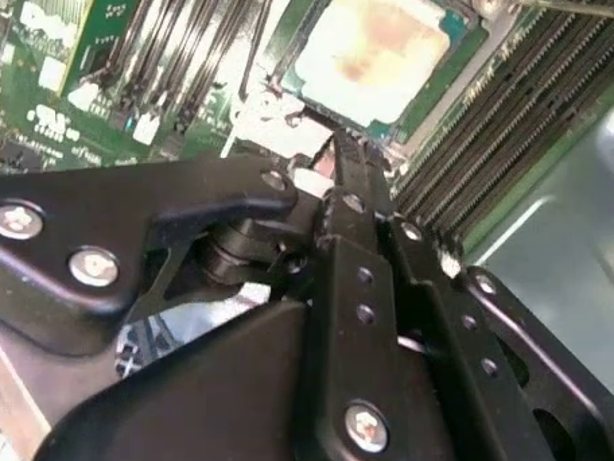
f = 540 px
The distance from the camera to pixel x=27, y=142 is 21.5 cm.
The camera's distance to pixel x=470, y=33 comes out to 18.1 cm.
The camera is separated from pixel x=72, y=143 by 21.5 cm.
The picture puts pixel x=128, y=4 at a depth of 16.8 cm.
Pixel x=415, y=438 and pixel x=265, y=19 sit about 14.9 cm from each other.
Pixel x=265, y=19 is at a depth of 18.0 cm.
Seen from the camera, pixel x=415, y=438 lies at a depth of 7.5 cm.
